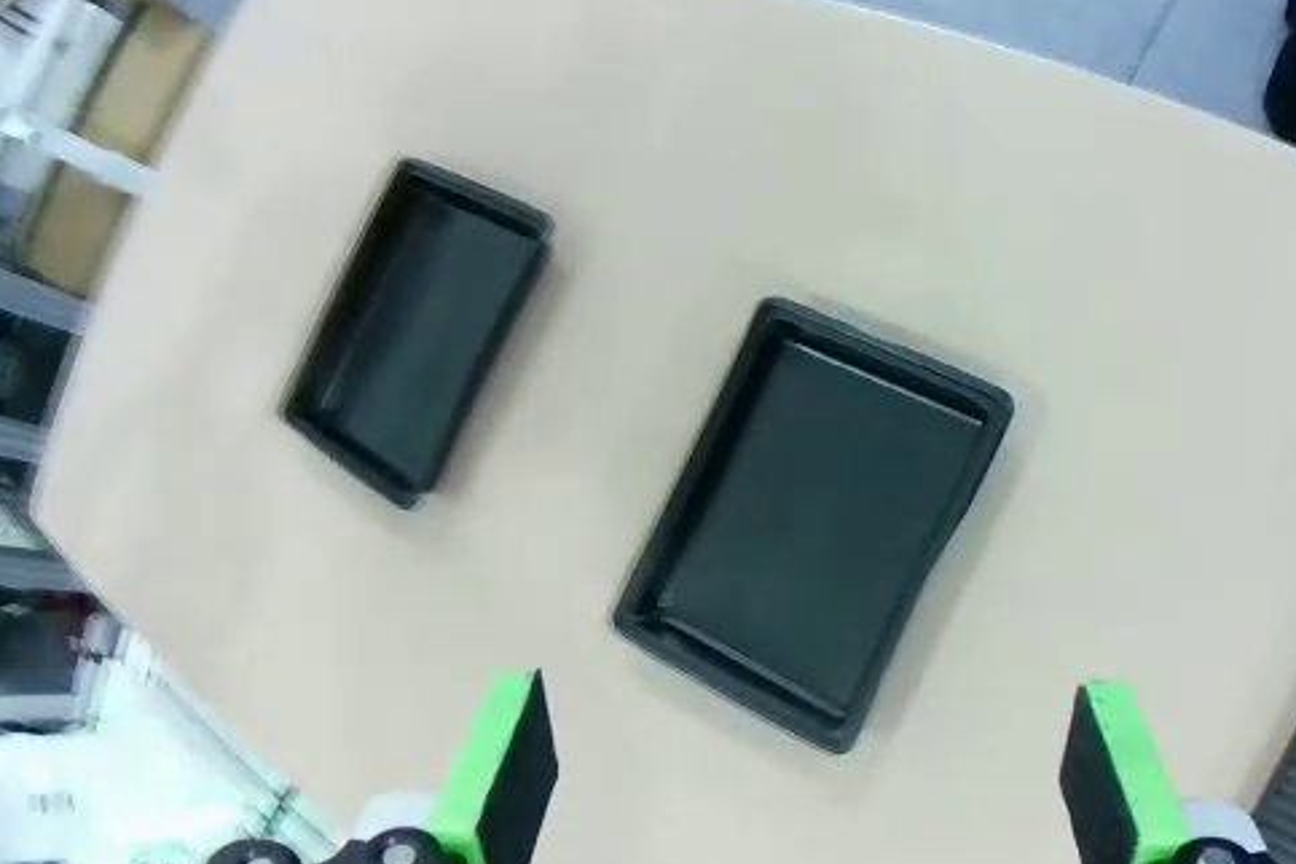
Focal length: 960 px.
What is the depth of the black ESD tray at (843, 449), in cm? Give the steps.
Physical size ≈ 19.0 cm
Opposite edges: (727, 696), (893, 344)
Size in the image = √((893 − 727)² + (696 − 344)²) = 389 px
Distance = focal length × physical size / size in the image = 960 × 19.0 / 389 = 46.9 cm
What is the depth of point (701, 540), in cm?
50.3
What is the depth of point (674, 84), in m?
0.559
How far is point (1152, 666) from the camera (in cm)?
43.2
